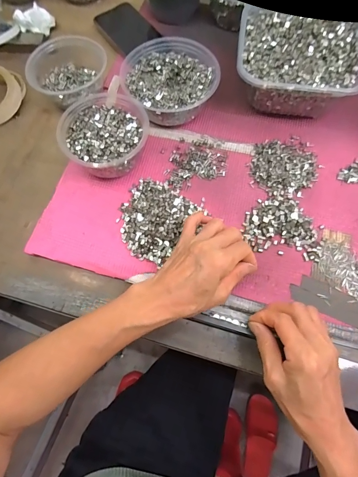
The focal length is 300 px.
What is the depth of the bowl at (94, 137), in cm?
41.8
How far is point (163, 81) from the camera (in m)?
0.420
